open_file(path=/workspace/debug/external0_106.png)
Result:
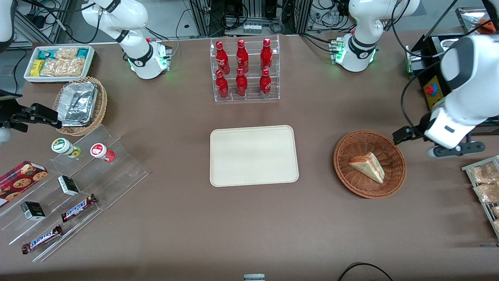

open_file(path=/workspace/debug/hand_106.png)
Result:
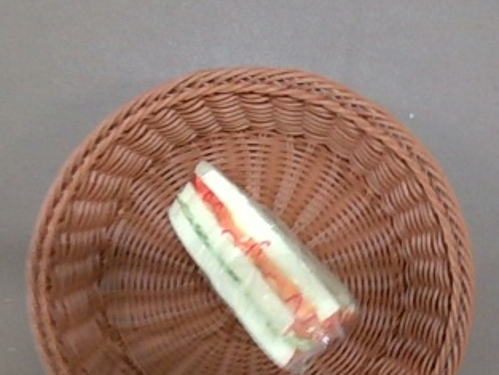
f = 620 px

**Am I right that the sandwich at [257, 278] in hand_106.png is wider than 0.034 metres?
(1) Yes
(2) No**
1

